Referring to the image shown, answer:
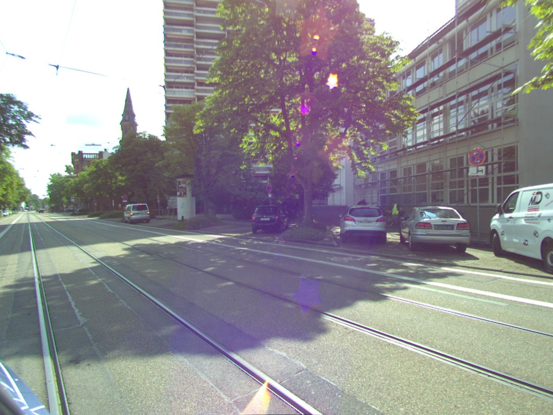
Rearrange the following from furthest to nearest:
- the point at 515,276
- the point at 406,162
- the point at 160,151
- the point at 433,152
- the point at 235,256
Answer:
1. the point at 160,151
2. the point at 406,162
3. the point at 433,152
4. the point at 235,256
5. the point at 515,276

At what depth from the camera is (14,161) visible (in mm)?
53768

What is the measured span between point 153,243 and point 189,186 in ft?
55.1

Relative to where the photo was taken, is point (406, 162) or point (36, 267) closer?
point (36, 267)

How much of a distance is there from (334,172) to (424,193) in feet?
20.6

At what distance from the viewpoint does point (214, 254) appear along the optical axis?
10460 millimetres

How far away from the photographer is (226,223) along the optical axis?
3052 centimetres

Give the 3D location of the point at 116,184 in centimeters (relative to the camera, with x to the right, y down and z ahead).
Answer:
(-2980, -422, 6490)

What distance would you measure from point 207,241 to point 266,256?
5.67 metres

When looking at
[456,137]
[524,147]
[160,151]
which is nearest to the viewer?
[524,147]

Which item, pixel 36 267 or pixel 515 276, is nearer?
pixel 515 276

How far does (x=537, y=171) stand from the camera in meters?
15.6

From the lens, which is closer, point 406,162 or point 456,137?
point 456,137

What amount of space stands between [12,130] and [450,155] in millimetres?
33081

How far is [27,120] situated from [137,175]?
44.5 feet

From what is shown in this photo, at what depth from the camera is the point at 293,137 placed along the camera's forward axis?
2032 centimetres

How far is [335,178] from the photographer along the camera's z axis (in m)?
24.8

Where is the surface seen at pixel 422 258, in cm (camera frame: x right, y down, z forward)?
(401, 136, 940)

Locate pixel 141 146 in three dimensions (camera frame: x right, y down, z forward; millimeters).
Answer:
(-15898, -7016, 40968)

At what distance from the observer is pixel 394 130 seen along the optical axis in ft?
49.9

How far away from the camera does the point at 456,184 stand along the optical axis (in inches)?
820

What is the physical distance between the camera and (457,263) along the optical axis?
8472 millimetres

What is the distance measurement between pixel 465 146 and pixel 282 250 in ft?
45.1
